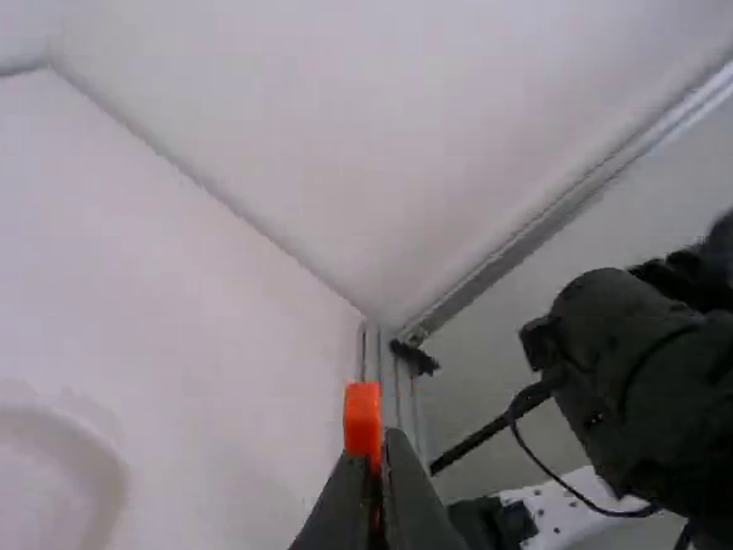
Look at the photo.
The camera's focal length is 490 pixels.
Q1. In this picture, how far from the camera is the point at 25,411? Measure in m.
A1. 0.379 m.

Q2. Tell me the distance from the viewpoint to the point at 554,6. Measure in m.
A2. 0.733 m.

Q3. Distance from camera to the point at 496,359 minus distance to the point at 370,458: what is it? Measure in m.
A3. 0.914 m.

